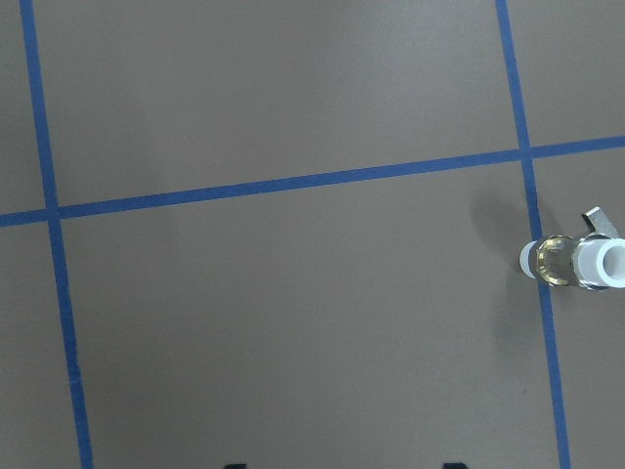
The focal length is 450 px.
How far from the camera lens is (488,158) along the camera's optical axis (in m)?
0.393

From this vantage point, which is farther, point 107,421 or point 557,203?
point 557,203

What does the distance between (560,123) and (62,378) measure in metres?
0.474

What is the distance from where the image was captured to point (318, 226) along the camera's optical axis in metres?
0.383

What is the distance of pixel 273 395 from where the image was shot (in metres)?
0.380

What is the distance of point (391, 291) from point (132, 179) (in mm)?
235

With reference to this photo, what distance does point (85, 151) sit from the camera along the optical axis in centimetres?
37.1

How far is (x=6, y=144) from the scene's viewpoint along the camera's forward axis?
0.367m

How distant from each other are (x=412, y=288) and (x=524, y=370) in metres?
0.123

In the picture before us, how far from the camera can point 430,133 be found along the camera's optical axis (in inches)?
15.34

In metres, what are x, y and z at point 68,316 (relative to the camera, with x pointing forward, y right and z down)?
(0.369, -0.199, 0.065)

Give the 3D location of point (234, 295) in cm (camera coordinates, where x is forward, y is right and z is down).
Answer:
(37.8, -6.5, 4.9)

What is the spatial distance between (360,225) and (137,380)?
0.226 metres

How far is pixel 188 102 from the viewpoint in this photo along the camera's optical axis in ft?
1.235

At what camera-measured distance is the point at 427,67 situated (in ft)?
1.278

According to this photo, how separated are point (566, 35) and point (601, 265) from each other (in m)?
0.221

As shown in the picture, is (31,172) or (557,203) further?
(557,203)

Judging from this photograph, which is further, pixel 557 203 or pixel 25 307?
pixel 557 203

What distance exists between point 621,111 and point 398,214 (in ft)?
0.726

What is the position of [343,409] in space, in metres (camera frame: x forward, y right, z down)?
(0.383, 0.026, 0.147)

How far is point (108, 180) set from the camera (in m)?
0.372
